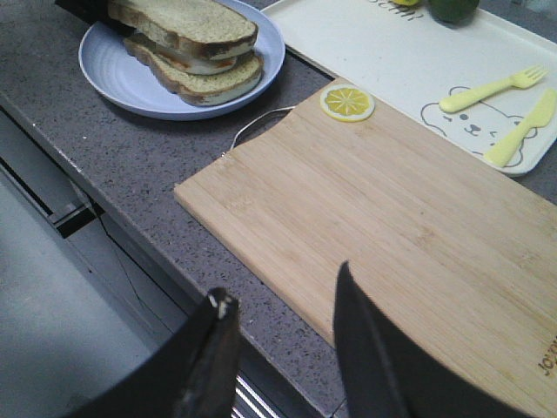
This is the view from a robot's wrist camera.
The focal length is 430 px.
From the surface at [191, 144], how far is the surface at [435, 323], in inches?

My estimate is 10.9 inches.

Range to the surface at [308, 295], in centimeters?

Looks like 32.6 centimeters.

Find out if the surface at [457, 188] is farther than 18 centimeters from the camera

Yes

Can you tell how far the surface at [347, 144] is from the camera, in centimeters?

Somewhere near 42.4 centimeters.

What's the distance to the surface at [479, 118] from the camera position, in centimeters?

47.7 centimeters or so.

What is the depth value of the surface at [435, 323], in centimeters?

Close to 31.7 centimeters.

